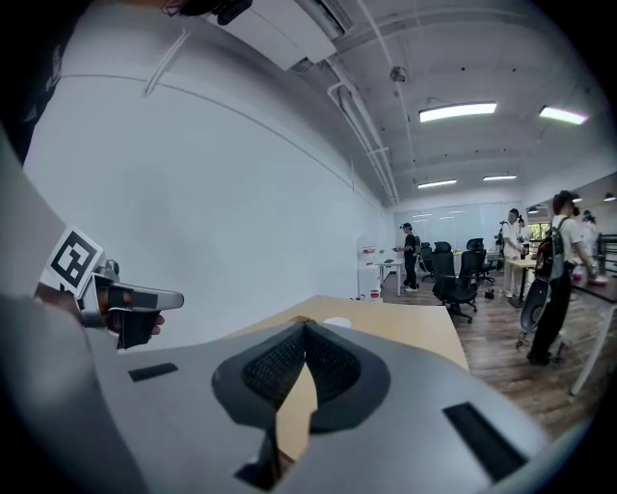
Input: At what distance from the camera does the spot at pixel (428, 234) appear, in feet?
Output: Close to 12.9 feet.
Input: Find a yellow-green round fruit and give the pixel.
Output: I can't spot any yellow-green round fruit.
